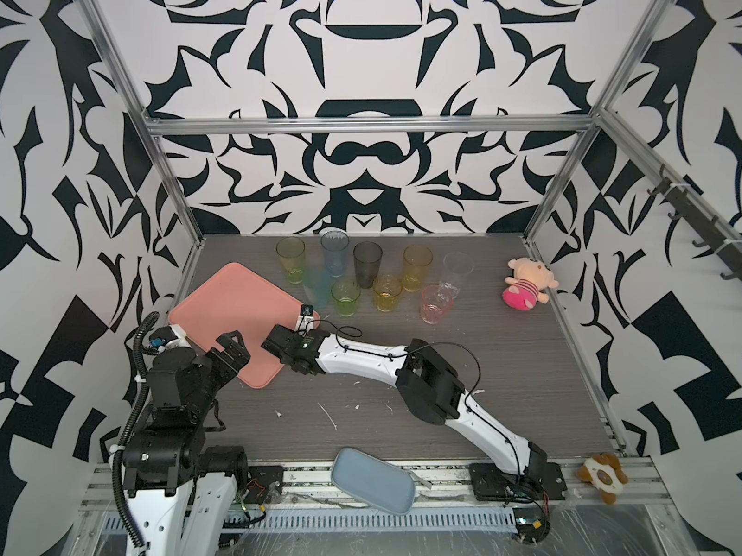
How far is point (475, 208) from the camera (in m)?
1.209
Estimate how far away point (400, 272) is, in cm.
103.7
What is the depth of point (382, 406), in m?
0.869
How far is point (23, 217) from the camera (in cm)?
60.9
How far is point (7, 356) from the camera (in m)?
0.578
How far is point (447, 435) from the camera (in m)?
0.822
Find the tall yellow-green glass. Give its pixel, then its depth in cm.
(290, 249), 101.5 cm
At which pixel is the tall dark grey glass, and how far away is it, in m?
(367, 255), 1.022 m
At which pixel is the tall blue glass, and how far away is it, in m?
(335, 243), 1.066 m
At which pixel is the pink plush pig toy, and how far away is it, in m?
(530, 280), 1.040 m
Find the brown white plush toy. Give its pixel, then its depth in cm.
(601, 470), 75.3 cm
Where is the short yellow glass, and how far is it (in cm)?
(386, 287), 104.9 cm
